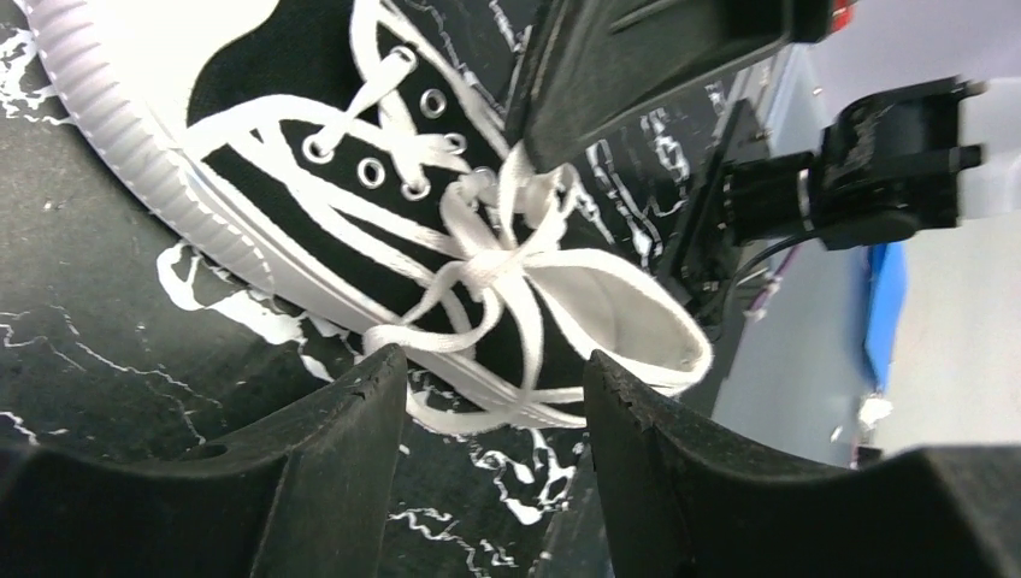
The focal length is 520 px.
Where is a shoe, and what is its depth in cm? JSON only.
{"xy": [282, 117], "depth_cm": 14.0}
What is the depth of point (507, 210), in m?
0.134
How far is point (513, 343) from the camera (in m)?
0.178
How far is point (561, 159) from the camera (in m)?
0.130
